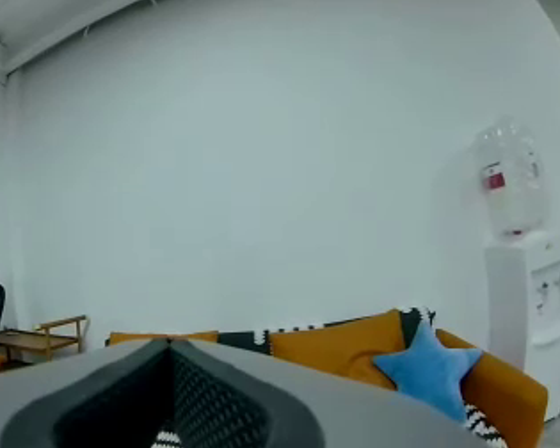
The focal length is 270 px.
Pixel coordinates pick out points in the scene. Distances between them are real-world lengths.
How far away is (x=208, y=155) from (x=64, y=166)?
0.928 meters

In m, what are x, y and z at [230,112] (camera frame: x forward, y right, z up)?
(1.276, -0.222, 0.556)

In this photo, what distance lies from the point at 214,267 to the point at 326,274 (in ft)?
1.638

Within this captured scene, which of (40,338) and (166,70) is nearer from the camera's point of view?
(40,338)

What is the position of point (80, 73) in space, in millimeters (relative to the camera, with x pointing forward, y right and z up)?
(1283, -1234, 1033)

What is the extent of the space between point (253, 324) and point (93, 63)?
186.2 centimetres

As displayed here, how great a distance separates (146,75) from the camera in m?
1.286

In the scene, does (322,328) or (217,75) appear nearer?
(322,328)

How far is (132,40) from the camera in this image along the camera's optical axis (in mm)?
1305

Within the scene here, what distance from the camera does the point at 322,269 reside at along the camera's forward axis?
1228 millimetres

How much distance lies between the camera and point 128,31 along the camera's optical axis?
131.0 centimetres

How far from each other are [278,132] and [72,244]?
1.283 meters

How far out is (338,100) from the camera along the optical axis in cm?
128.8

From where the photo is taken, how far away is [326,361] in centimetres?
103.2

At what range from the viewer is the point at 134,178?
4.059 ft

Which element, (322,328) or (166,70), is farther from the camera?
(166,70)

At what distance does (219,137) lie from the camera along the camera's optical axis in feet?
4.147

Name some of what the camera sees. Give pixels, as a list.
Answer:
- blue star pillow [432,368]
- water dispenser [511,248]
